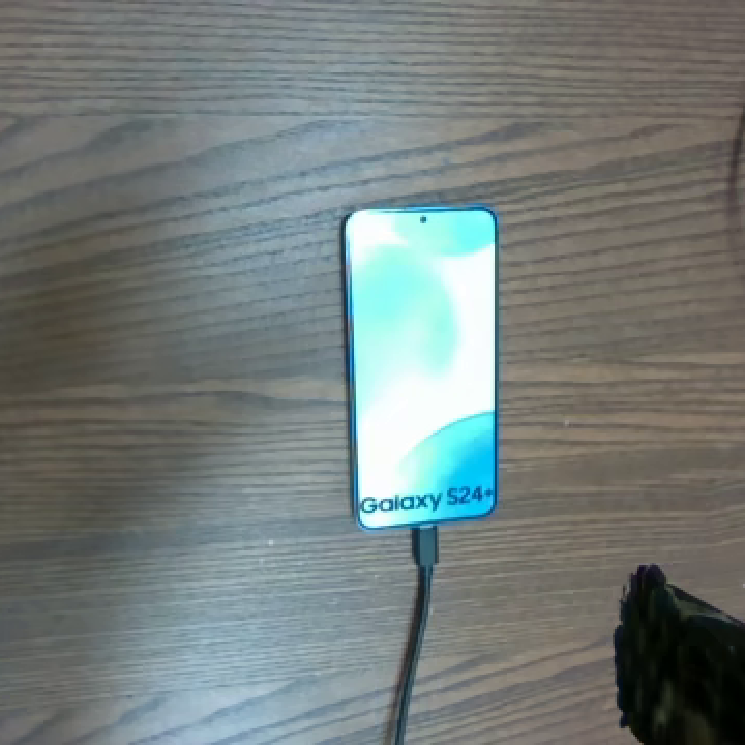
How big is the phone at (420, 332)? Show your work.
Real span ≈ 15.7 cm
Opposite edges: (420, 207), (420, 524)
Span in the image = 524 - 207 = 317 px
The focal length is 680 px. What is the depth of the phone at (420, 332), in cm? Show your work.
Distance = focal length * real span / span in the image = 680 * 15.7 / 317 = 33.7 cm
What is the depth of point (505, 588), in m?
0.37
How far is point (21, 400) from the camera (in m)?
0.31
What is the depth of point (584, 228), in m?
0.34
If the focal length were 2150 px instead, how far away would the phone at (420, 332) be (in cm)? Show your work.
Distance = focal length * real span / span in the image = 2150 * 15.7 / 317 = 106.5 cm
